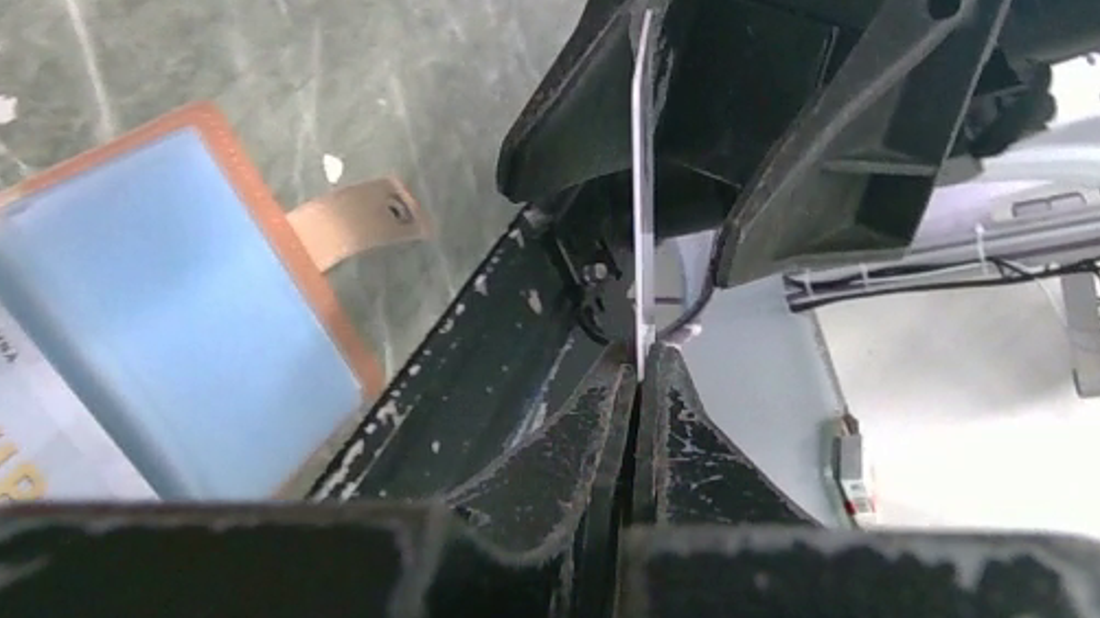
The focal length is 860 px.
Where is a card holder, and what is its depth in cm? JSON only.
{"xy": [150, 264], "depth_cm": 22.2}
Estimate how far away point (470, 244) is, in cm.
36.9
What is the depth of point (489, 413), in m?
0.357
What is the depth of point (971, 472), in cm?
108.4
